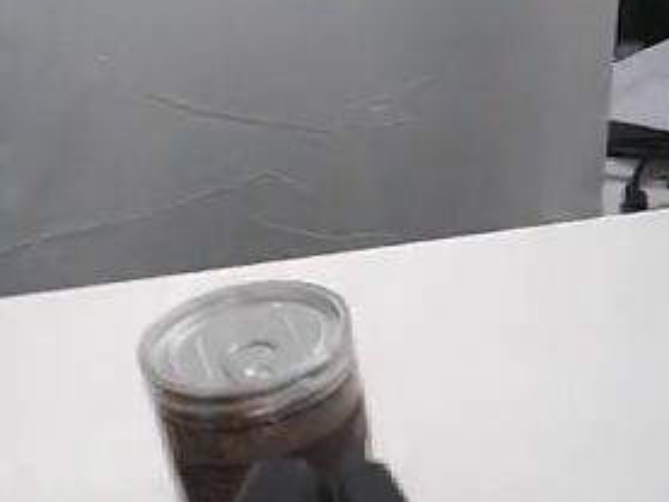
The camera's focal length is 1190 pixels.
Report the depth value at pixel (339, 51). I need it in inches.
41.1 inches

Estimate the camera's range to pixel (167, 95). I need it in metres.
1.070 metres

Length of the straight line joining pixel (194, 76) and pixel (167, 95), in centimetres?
3.1 centimetres

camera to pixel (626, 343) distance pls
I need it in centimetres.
58.4 centimetres

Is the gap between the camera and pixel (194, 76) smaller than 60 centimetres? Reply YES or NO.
NO

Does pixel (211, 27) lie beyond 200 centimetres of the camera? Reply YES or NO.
NO

